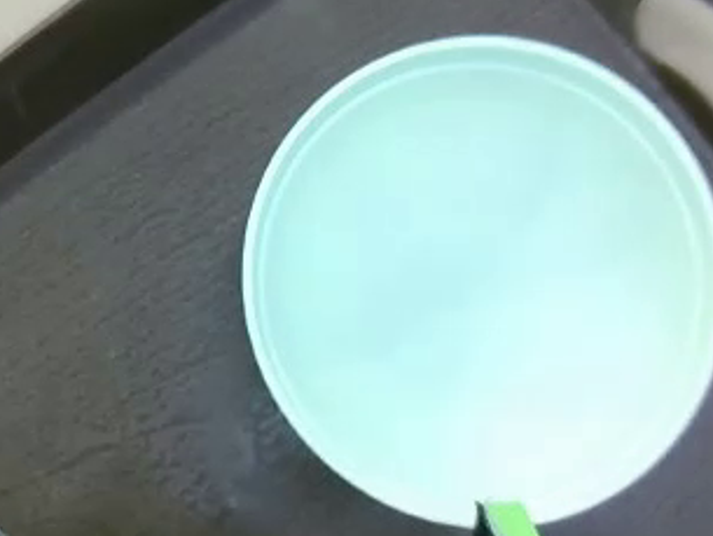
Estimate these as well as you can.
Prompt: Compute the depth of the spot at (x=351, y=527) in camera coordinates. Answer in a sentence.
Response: By my estimate, the spot at (x=351, y=527) is 23.3 cm from the camera.

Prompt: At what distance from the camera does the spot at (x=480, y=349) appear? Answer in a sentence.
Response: The distance between the lens and the spot at (x=480, y=349) is 22.7 cm.

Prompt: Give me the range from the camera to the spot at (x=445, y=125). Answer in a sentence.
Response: The distance from the camera to the spot at (x=445, y=125) comes out to 21.1 cm.

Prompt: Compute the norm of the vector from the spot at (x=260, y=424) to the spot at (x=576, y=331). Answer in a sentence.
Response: Measured in 3D, the distance from the spot at (x=260, y=424) to the spot at (x=576, y=331) is 9.1 cm.

